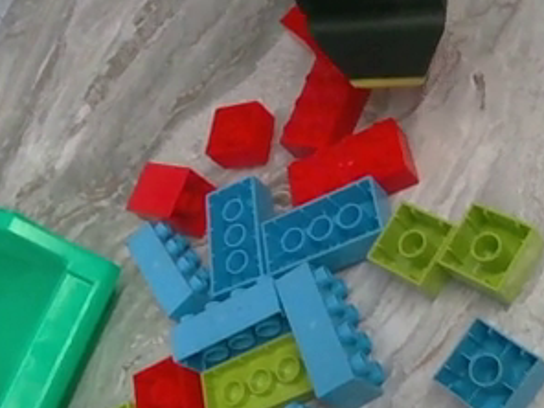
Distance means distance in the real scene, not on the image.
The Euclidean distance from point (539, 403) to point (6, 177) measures 17.3 inches.
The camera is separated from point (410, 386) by 12.5 inches.
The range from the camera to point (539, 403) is 11.2 inches.
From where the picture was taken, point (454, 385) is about 11.3 inches away.
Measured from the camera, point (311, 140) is 15.2 inches away.
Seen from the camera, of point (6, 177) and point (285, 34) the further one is point (6, 177).
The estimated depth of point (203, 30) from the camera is 20.3 inches.
